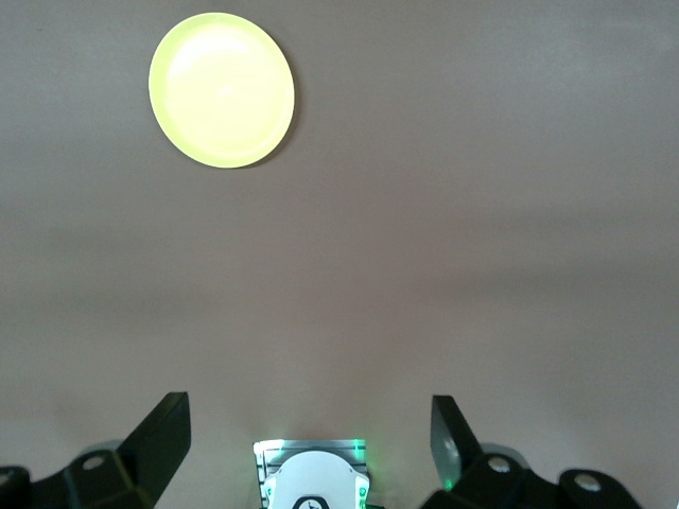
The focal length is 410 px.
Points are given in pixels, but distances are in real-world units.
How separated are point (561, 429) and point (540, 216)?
15.17 inches

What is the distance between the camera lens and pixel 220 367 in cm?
66.8

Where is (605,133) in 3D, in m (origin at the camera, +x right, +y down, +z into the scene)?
(0.349, -0.163, 0.539)

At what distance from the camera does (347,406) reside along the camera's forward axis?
2.262 feet

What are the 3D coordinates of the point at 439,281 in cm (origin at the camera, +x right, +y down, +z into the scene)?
(14.5, 3.8, 61.2)

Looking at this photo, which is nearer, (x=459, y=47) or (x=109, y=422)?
(x=459, y=47)

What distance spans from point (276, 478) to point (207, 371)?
0.220m

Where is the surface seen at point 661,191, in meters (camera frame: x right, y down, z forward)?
(0.442, -0.090, 0.563)

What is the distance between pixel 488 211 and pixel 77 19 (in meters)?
0.586

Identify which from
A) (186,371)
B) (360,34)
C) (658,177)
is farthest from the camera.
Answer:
(186,371)

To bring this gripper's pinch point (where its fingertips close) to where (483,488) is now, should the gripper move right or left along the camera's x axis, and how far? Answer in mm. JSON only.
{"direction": "right", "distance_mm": 44}

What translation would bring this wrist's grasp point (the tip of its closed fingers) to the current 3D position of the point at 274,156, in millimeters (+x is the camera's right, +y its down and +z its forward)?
(-81, -195, 393)

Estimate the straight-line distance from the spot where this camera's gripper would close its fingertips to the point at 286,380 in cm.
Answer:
53.6

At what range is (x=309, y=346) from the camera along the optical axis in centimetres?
65.3

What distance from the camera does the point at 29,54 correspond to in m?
0.518

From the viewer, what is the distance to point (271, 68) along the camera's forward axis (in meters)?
0.514

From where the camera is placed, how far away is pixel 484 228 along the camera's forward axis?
58.4 centimetres

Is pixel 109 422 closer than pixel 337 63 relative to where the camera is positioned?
No

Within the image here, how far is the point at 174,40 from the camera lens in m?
0.502

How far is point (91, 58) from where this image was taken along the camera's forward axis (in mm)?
519

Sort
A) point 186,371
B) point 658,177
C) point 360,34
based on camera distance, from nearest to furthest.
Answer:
point 360,34 < point 658,177 < point 186,371

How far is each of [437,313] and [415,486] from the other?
35.1 centimetres

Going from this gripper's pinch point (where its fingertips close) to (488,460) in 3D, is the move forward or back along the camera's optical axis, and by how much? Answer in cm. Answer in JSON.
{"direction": "back", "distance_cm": 5.6}

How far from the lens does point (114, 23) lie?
506 mm

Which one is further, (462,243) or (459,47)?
(462,243)

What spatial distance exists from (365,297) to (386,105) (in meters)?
0.275

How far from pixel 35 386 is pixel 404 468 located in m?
0.650
